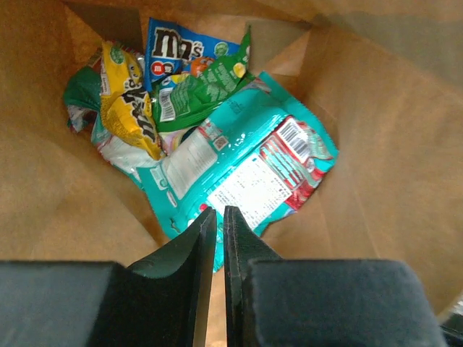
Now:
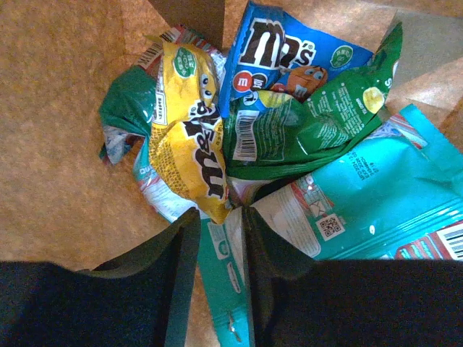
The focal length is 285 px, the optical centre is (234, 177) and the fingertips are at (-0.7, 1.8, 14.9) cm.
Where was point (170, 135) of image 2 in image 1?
[114, 105]
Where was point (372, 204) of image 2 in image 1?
[241, 125]
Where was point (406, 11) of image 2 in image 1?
[250, 18]
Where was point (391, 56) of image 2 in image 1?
[245, 43]
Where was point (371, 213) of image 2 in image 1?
[241, 129]
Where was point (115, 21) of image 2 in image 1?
[67, 39]
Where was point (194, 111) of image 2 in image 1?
[127, 85]
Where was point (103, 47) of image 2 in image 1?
[61, 55]
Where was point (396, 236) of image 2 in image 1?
[255, 137]
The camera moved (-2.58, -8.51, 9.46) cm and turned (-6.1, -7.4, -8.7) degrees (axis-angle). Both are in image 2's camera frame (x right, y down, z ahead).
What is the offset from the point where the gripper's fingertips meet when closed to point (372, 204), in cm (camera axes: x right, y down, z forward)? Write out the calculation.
Match in image 1: (241, 125)
Lens distortion: small
Corrected for the turn = (241, 125) rotated by (6.1, 7.4, 8.7) degrees = (289, 97)
Shift in y = 97 - 204 = -107 px
Pixels from centre = 97 - 177 = -80 px
Depth = (focal length * move down - pixels from centre * move ahead) / shift = (285 * (-8.51) - (-80) * 9.46) / (-107) = (-2425.35 - (-756.8)) / (-107) = -1668.55 / (-107) = 15.6 cm
Right of the camera = (x - centre x) * depth / focal length = (372 - 234) * 15.6 / 285 = 7.6 cm
Down from the camera = (y - centre y) * depth / focal length = (204 - 177) * 15.6 / 285 = 1.5 cm
Offset = (right, down, depth) - fingertips = (7.6, 1.5, 15.6) - (-0.7, 1.8, 14.9) = (8.3, -0.3, 0.7) cm
Between the fingers? no
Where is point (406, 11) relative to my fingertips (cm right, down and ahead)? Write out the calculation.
Match in image 1: (250, 18)
Lens distortion: small
Corrected for the turn = (250, 18) rotated by (6.1, 7.4, 8.7) degrees = (319, -21)
Shift in x = 319 - 406 = -87 px
Pixels from centre = 319 - 234 = 85 px
Depth = (focal length * move right - pixels from centre * move ahead) / shift = (285 * (-2.58) - 85 * 9.46) / (-87) = (-735.3 - 804.1) / (-87) = -1539.4 / (-87) = 17.7 cm
Right of the camera ~ 10.9 cm
Down from the camera ~ -10.5 cm
Offset = (right, down, depth) - fingertips = (10.9, -10.5, 17.7) - (-0.7, 1.8, 14.9) = (11.6, -12.3, 2.8) cm
Between the fingers? no
